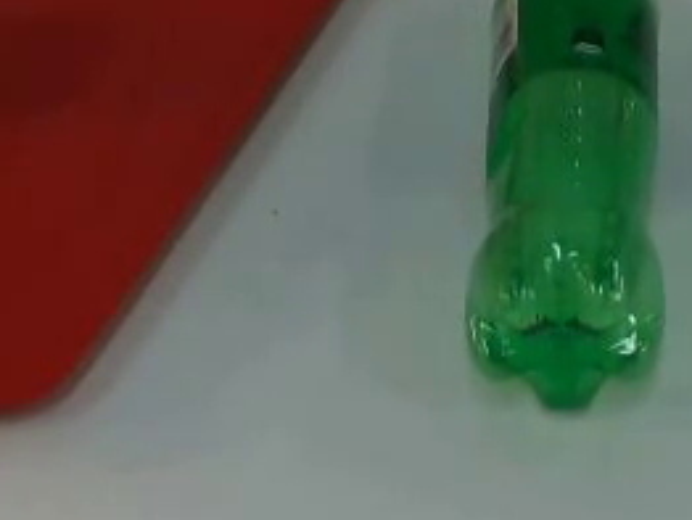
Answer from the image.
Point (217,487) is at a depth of 0.494 m.
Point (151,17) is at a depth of 0.665 m.
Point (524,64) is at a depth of 0.538 m.
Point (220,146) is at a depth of 0.603 m.
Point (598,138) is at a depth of 0.505 m.
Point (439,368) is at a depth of 0.518 m.
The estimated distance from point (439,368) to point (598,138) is 0.089 m.
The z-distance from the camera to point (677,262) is 0.539 m.
